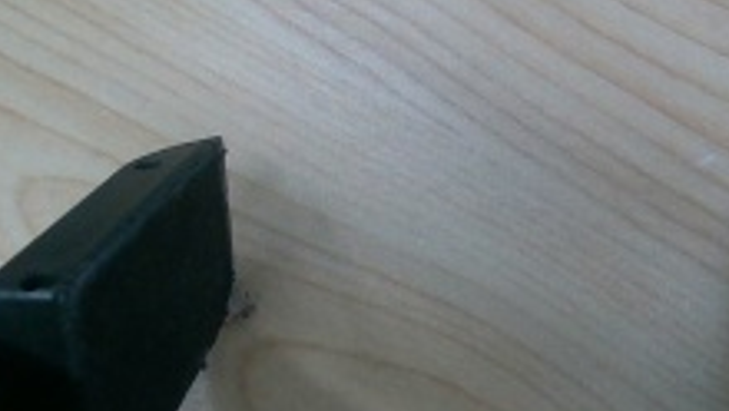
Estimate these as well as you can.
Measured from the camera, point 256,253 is 108 millimetres away.
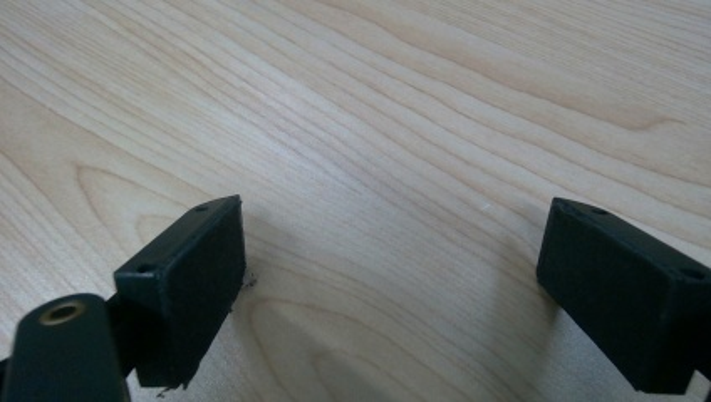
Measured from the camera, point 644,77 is 135 millimetres away.
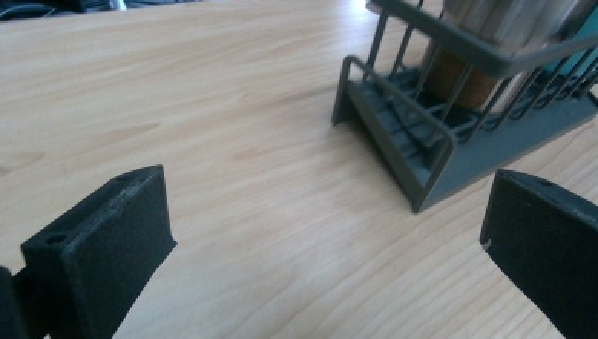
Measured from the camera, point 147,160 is 212 millimetres away.
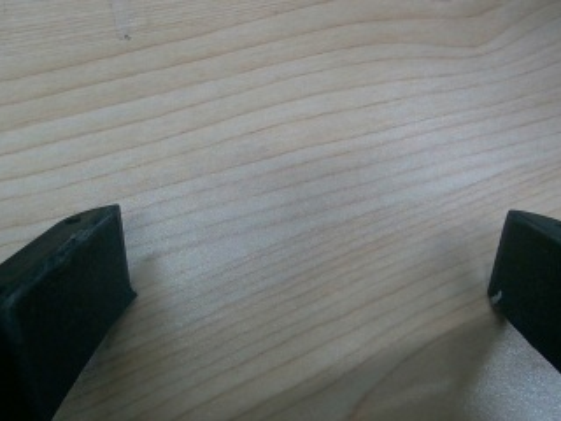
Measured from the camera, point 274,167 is 114 millimetres away.
